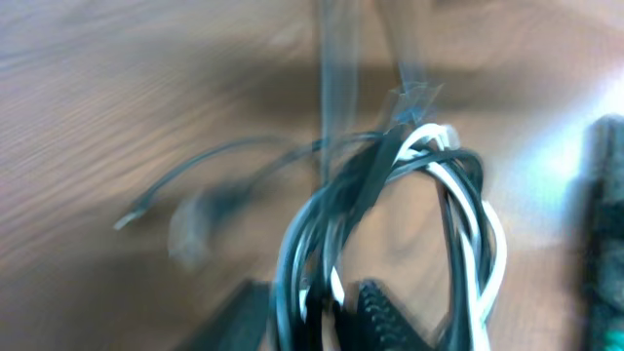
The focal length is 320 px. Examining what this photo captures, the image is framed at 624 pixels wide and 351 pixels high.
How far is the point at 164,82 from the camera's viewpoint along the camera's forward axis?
1.159 ft

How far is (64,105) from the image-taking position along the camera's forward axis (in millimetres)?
317

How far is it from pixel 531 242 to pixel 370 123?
0.203 meters

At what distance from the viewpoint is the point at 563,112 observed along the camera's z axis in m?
0.423

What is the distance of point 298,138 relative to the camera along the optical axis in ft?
1.105

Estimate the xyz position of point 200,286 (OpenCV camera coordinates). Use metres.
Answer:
(-0.088, 0.084, 0.243)

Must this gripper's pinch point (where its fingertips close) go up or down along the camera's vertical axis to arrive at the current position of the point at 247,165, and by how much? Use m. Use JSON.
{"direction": "up", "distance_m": 0.045}

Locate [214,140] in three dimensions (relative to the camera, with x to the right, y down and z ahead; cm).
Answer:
(-10.1, -3.6, 32.0)

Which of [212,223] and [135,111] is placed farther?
[135,111]

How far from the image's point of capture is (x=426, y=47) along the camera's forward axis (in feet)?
1.532

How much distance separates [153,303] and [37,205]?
0.438ft

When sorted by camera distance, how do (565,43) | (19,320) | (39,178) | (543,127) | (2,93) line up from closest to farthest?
(19,320) → (39,178) → (2,93) → (543,127) → (565,43)

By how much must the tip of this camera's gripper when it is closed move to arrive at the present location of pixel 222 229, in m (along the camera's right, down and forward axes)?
(-0.078, 0.012, 0.175)

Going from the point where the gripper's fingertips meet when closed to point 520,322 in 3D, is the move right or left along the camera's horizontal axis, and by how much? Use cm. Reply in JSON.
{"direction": "right", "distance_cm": 17.2}

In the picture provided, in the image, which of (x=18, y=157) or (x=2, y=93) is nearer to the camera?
(x=18, y=157)

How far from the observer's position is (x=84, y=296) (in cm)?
22.8

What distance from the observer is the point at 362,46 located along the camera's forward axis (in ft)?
1.458

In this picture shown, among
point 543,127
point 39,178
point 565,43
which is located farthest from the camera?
point 565,43

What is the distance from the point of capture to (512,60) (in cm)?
47.7

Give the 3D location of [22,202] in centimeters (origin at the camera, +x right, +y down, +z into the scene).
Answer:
(-24.1, 2.1, 25.8)

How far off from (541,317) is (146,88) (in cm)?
44.2

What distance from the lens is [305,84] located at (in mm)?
385

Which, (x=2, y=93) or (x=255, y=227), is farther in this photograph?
(x=2, y=93)

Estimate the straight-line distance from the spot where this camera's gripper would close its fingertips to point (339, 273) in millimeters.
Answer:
176

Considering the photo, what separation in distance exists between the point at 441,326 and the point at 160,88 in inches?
14.23

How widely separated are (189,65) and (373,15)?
29.6cm

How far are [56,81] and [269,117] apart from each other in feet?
0.751
